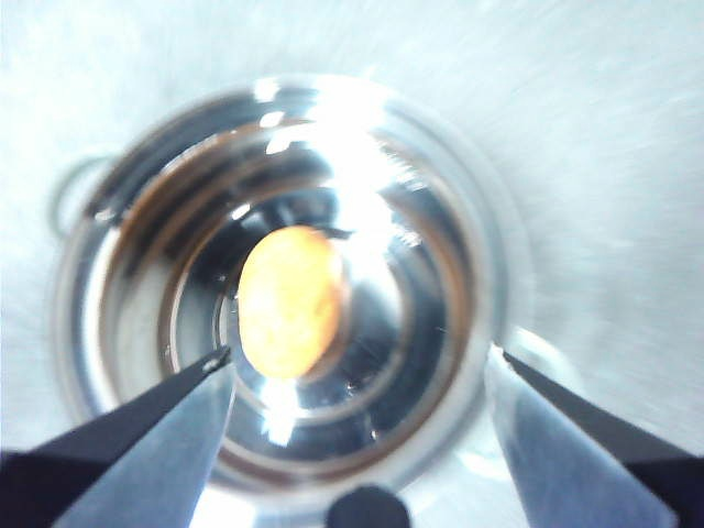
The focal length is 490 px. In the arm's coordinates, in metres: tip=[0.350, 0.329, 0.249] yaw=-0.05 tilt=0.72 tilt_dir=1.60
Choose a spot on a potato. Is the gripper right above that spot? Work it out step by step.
Potato: at (292, 300)
Going straight down, the gripper lands at: (376, 408)
Offset right in the image ≈ -0.045 m
Offset up in the image ≈ 0.051 m
Image right, in the arm's axes = (cos(yaw), sin(yaw)) = (cos(-0.05), sin(-0.05)) = (0.999, -0.050)
Image up, in the arm's axes = (-sin(yaw), cos(yaw)) = (0.050, 0.999)
Move = offset right · image right + offset up · image up = -0.045 · (0.999, -0.050) + 0.051 · (0.050, 0.999) = (-0.042, 0.053) m
Target = tip + move = (0.350, 0.329) + (-0.042, 0.053) = (0.308, 0.382) m
Distance to move = √((-0.042)² + 0.053²) = 0.068 m
Lined up (within 0.02 m)? 0.068 ≥ 0.02, so no
